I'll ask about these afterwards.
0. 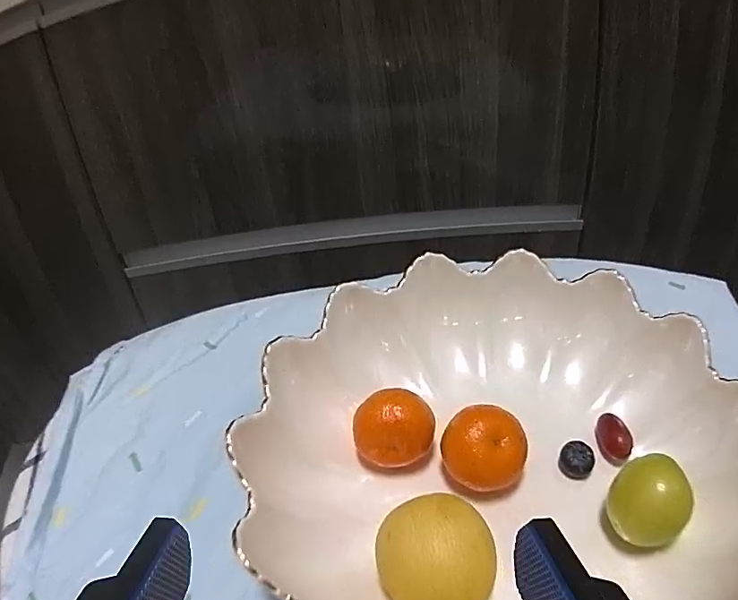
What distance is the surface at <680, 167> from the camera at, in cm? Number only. 60.3
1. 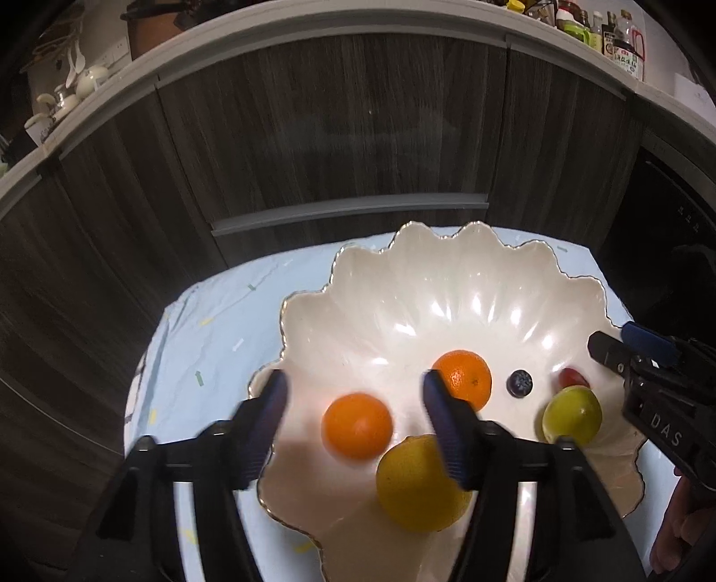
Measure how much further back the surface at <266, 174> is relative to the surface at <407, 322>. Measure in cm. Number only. 20.6
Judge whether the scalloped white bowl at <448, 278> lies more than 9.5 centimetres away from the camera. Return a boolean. True
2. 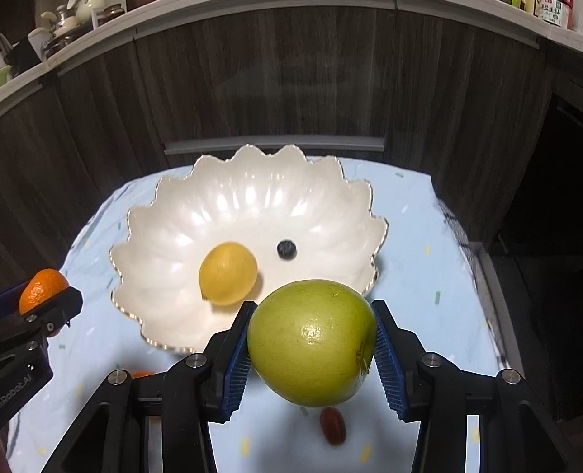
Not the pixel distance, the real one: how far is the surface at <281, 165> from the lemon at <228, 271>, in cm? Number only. 17.2
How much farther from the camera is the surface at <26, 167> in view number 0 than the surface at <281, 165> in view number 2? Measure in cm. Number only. 19.8
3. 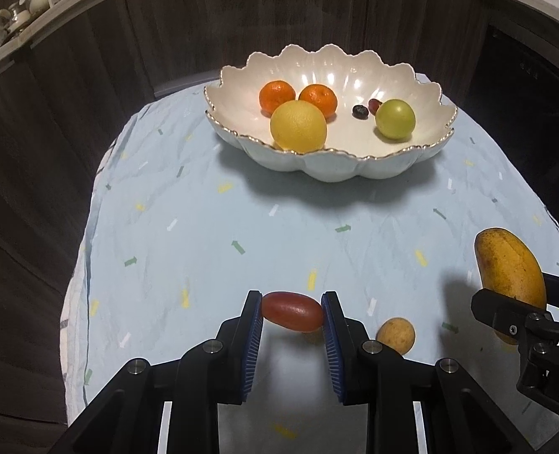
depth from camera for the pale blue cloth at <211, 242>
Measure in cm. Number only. 21.0
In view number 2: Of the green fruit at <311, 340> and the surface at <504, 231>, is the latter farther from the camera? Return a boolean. True
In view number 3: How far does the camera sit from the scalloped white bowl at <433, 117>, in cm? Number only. 24.0
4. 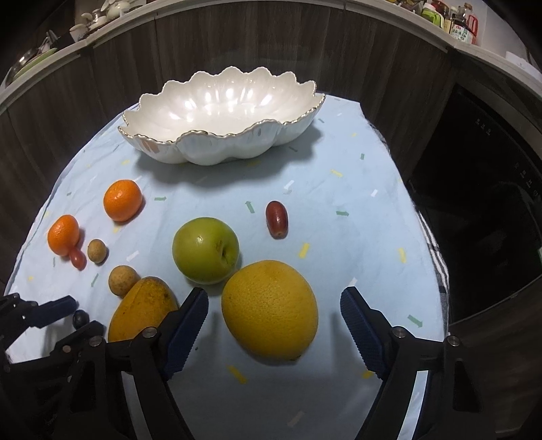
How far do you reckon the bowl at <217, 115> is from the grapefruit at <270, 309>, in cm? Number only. 32.1
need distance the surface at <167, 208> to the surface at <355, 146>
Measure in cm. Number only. 25.1
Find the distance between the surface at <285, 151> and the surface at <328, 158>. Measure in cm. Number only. 5.5
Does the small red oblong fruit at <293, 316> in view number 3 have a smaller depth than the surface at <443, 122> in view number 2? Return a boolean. True
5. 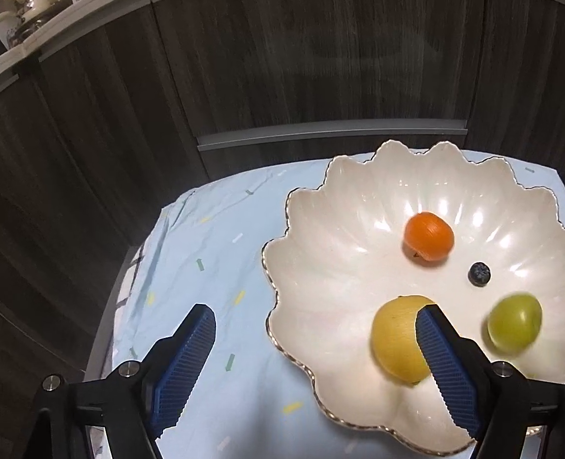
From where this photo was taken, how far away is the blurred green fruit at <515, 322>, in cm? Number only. 15.9
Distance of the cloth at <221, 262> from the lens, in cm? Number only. 30.1
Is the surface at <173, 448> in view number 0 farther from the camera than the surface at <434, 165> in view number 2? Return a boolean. False
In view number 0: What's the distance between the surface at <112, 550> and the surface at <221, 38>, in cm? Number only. 46.9
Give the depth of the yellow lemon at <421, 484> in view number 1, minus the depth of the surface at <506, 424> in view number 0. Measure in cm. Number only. -16.3
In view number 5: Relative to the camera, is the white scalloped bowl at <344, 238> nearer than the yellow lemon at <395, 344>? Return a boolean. False
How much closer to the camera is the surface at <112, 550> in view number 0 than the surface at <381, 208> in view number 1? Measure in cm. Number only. 22.2
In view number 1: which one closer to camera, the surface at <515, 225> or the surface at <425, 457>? surface at <425, 457>
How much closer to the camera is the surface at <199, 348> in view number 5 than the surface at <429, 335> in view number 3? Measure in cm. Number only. 5.6
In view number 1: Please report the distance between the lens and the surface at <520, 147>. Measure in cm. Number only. 38.9
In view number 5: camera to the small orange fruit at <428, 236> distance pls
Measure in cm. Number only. 22.9
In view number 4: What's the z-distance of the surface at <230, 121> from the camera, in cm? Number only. 28.6
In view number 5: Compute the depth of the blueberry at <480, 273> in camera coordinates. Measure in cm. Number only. 22.2
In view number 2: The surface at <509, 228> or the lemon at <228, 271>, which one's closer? lemon at <228, 271>
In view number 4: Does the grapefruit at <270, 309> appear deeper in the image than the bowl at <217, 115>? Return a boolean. False
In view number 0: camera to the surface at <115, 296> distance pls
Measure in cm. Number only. 67.7
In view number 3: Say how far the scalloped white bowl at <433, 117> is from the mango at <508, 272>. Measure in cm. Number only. 21.8
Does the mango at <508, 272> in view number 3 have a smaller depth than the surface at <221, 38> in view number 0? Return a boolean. True
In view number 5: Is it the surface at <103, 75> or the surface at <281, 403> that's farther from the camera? surface at <103, 75>
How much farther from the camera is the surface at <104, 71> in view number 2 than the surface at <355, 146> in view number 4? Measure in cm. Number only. 25.4
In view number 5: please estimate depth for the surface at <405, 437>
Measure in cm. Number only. 12.6
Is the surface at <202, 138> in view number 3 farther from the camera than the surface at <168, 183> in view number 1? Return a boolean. False
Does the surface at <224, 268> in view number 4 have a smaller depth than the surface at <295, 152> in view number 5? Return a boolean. True
